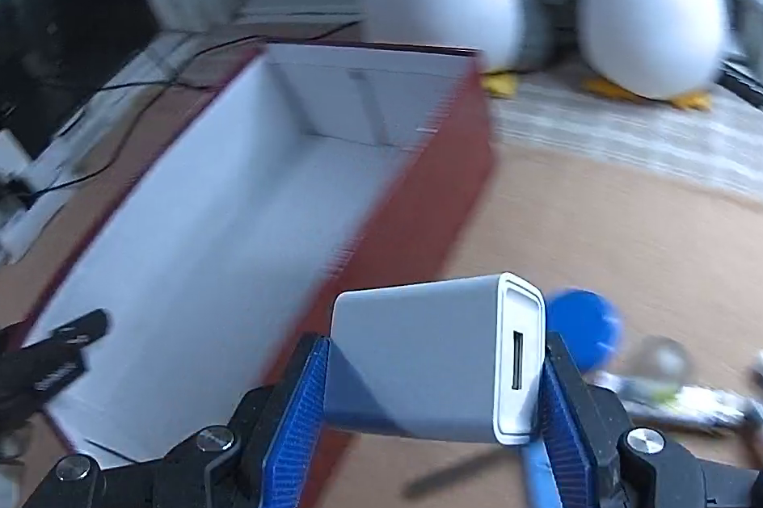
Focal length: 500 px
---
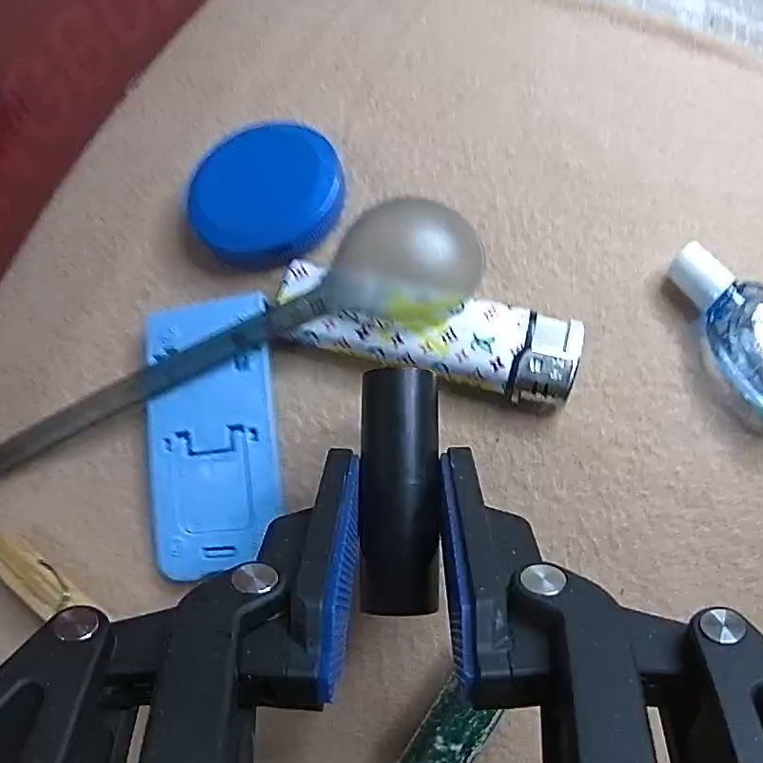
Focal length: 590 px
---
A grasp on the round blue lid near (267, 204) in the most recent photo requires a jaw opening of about 5.1 cm.
